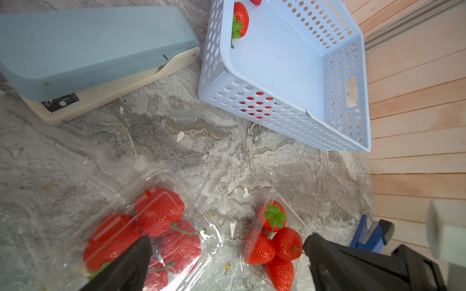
- If the gripper were to line up with the container at [290, 79], would it shift left or right?
- right
- Along the gripper's axis, how far is the container at [290, 79] ahead of the jaws? A rough figure will do.
- around 28 cm
- From the camera's perspective on the wrist, up or down to point at the container at [290, 79]?
- up
